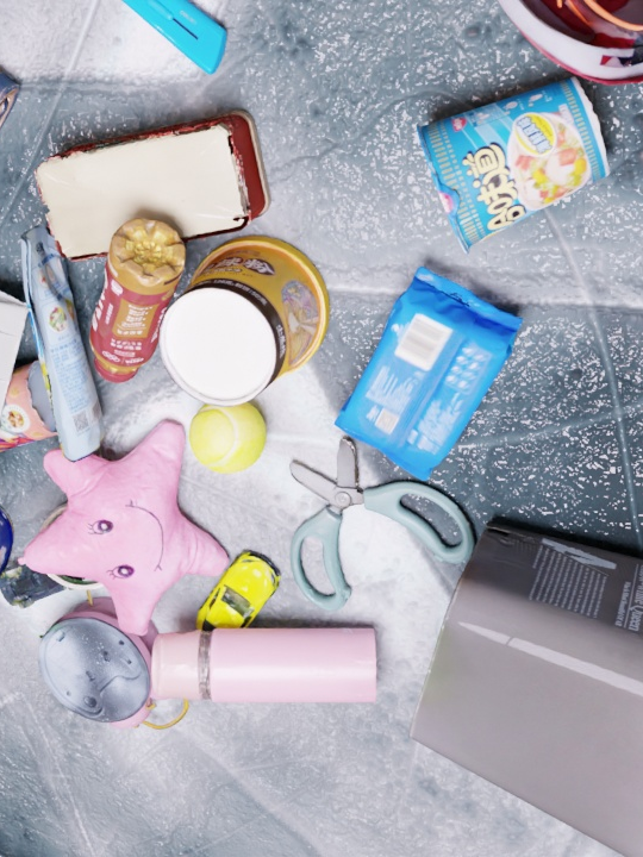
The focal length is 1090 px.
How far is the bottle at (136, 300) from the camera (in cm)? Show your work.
Opposite edges: (156, 219), (116, 382)
True size across the line of sight ≈ 13.4 cm
Size in pixels = √((156 − 116)² + (382 − 219)²) = 168 px
Distance = focal length × true size ÷ size in pixels = 1090 × 13.4 ÷ 168 = 86.9 cm
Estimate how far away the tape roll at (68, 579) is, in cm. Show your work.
Opposite edges: (56, 507), (91, 590)
True size across the line of sight ≈ 8.5 cm
Size in pixels = √((91 − 56)² + (590 − 507)²) = 90 px
Distance = focal length × true size ÷ size in pixels = 1090 × 8.5 ÷ 90 = 102.9 cm
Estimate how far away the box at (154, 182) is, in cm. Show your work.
Opposite edges: (46, 213), (262, 164)
True size across the line of sight ≈ 17.3 cm
Size in pixels = √((262 − 46)² + (213 − 164)²) = 221 px
Distance = focal length × true size ÷ size in pixels = 1090 × 17.3 ÷ 221 = 85.3 cm
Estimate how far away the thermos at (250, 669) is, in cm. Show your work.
Opposite edges: (150, 664), (377, 664)
True size across the line of sight ≈ 20.4 cm
Size in pixels = 377 − 150 = 227 px
Distance = focal length × true size ÷ size in pixels = 1090 × 20.4 ÷ 227 = 98.0 cm
